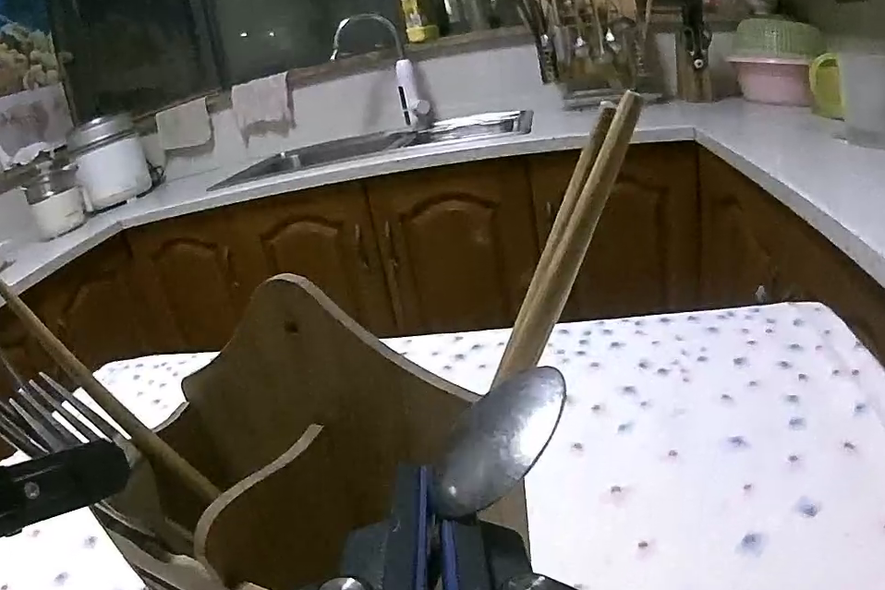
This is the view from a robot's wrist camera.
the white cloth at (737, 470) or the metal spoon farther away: the white cloth
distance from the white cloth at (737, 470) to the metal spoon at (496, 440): 25 cm
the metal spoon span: 3 cm
